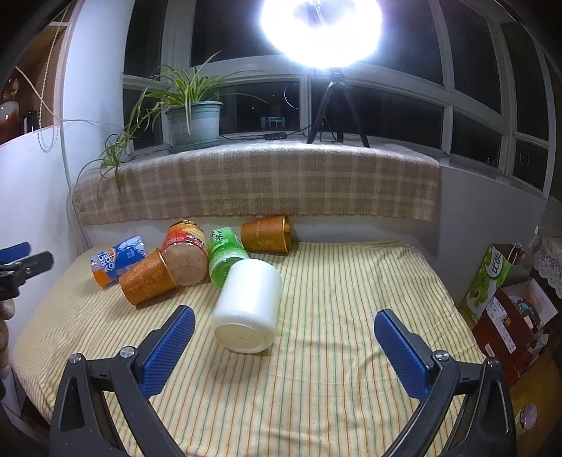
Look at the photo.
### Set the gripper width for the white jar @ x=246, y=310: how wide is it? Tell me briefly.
I'd say 6.7 cm.

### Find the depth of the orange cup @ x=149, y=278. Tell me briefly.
Its depth is about 27.6 cm.

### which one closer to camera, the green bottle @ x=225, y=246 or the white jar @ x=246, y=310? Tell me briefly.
Pretty sure it's the white jar.

